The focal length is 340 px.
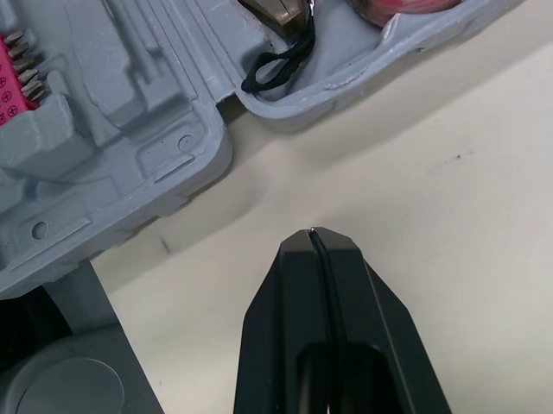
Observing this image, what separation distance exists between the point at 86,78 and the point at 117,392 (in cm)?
18.6

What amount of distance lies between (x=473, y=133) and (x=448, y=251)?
42 millimetres

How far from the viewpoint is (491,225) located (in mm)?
108

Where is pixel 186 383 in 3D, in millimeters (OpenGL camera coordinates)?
(-32, -62, -117)

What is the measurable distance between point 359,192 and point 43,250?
0.367 ft

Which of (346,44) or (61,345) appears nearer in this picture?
(346,44)

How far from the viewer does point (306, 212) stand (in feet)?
0.40

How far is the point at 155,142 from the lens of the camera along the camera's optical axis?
13.1 cm

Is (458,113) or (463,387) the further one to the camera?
(458,113)

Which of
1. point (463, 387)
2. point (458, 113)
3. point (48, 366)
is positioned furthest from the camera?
point (48, 366)

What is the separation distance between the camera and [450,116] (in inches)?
4.69

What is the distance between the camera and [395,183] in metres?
0.12

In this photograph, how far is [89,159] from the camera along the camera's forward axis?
135mm

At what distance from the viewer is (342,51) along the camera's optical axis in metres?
0.12

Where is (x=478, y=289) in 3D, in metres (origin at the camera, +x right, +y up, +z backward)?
(0.061, -0.026, -0.104)

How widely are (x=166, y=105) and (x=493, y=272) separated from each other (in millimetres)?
127

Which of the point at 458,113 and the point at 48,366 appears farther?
the point at 48,366

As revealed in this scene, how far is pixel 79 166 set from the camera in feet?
0.45

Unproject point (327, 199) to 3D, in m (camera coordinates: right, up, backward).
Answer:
(0.017, 0.002, -0.121)

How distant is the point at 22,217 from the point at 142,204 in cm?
6.5

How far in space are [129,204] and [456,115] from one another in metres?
0.12

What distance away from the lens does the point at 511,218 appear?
107 millimetres

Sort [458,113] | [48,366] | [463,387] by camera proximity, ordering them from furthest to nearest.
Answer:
1. [48,366]
2. [458,113]
3. [463,387]
